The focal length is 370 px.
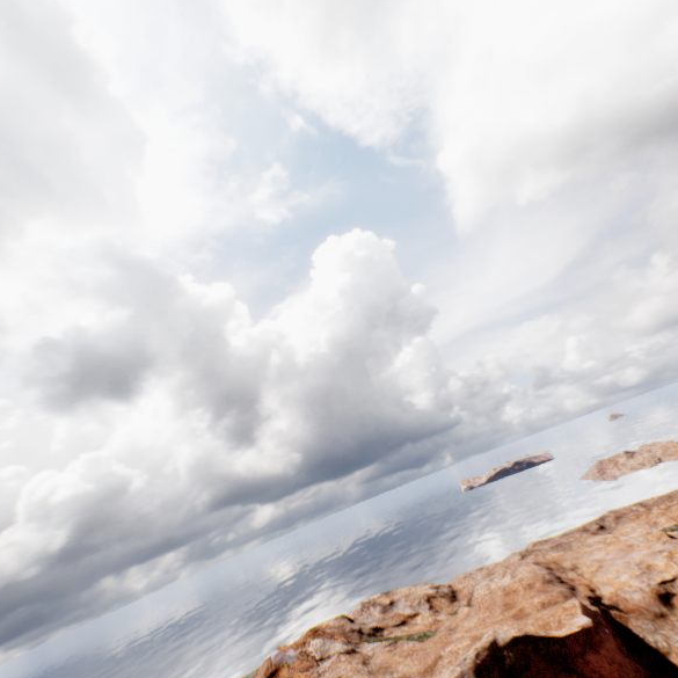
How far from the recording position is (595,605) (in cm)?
2670

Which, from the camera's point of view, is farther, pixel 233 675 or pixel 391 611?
pixel 233 675

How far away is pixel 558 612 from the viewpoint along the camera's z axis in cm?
2163

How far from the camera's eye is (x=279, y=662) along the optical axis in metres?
22.7

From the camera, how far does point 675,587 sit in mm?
29004

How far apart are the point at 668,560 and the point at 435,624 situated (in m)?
21.0

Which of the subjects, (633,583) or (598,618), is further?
(633,583)

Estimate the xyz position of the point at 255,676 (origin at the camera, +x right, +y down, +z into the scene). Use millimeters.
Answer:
(-5356, 21692, 22990)

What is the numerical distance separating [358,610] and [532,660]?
80.1 ft

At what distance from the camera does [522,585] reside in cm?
3182

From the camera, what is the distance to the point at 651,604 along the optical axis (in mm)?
27720

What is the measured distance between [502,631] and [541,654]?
163cm

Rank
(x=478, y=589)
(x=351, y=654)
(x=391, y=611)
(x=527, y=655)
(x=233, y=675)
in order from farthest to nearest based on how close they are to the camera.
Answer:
(x=233, y=675), (x=478, y=589), (x=391, y=611), (x=351, y=654), (x=527, y=655)

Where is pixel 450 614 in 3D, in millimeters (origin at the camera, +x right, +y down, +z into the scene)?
(10682, 26646, 34906)

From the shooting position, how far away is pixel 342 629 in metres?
28.9

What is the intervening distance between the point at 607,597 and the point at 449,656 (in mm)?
18670

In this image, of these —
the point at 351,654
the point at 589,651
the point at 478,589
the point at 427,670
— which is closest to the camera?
the point at 589,651

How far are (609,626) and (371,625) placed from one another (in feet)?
58.8

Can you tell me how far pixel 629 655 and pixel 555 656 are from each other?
11.1m

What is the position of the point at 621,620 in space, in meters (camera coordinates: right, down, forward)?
(19.81, 19.84, 25.58)

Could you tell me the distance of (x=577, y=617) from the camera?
780 inches

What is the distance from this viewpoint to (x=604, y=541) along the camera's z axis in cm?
4122

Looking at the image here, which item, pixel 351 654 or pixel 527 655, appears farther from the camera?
pixel 351 654
